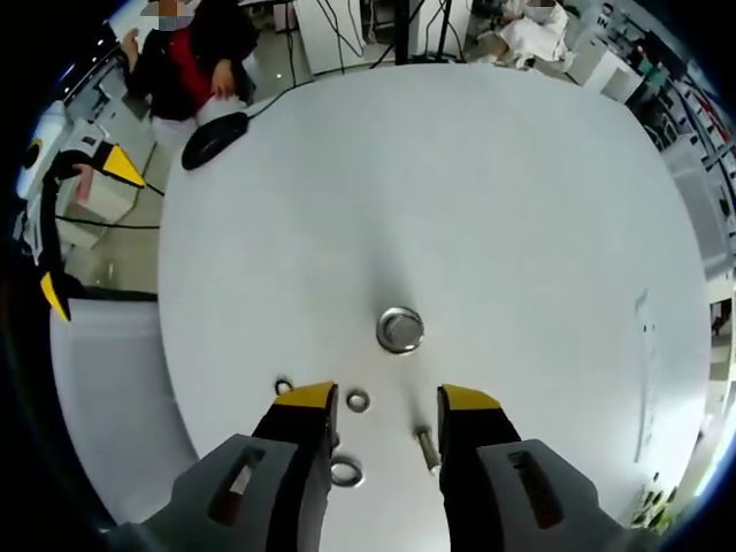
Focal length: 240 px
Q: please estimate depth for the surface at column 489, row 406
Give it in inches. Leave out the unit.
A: 3.1
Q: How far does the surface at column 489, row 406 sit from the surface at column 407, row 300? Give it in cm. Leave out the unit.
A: 12.5
